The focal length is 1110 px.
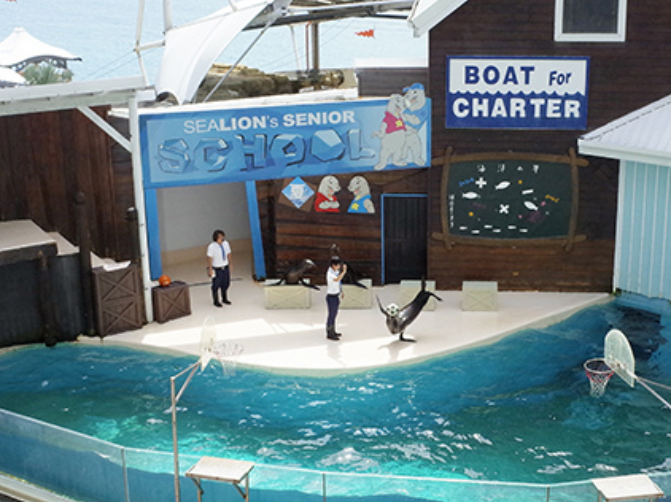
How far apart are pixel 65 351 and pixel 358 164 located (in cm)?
682

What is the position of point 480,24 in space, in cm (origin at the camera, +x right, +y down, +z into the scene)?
(285, -444, 2174)

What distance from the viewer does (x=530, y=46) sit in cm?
2166

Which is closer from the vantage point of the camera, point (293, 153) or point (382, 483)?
point (382, 483)

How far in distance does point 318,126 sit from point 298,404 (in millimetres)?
6526

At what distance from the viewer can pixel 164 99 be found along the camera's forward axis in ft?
79.3

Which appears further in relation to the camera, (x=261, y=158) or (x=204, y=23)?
(x=204, y=23)

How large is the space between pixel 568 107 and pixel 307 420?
8568mm

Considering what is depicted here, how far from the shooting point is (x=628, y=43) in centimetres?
2137

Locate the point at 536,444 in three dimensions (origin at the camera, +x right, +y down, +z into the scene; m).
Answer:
(3.01, 2.89, 16.49)

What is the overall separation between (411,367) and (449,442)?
304 cm

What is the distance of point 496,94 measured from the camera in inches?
865

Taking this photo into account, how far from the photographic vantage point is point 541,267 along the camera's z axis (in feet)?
74.5

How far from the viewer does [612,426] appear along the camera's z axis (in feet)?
56.1

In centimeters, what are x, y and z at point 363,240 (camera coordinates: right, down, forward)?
(59, -22, 2349)

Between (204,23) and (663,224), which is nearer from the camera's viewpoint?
(663,224)

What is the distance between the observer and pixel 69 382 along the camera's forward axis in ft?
62.9

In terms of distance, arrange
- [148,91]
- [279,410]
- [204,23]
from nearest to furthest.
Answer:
[279,410] < [148,91] < [204,23]

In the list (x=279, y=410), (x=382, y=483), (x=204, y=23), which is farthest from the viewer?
(x=204, y=23)

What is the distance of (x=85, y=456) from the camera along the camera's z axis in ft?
47.7

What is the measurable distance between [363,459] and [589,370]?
3958 mm

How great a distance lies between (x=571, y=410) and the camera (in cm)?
1769

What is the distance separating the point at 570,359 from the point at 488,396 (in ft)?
7.14
